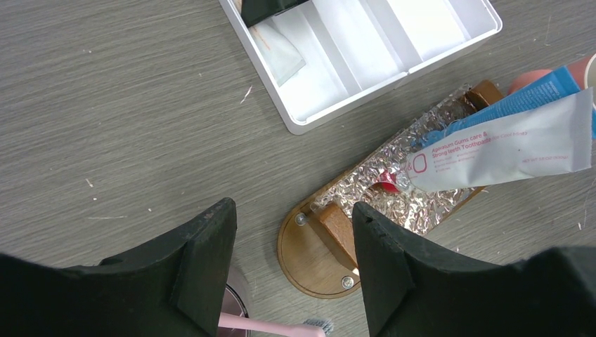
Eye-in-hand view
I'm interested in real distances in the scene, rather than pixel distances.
point (55, 26) ↔ point (114, 71) distance	8 centimeters
point (55, 26) z-depth	33 centimeters
depth at point (166, 247)	9 centimeters
distance from camera to point (199, 167)	32 centimeters
distance between point (529, 227) and point (199, 167)	38 centimeters
camera-to-point (37, 90) distance	32 centimeters
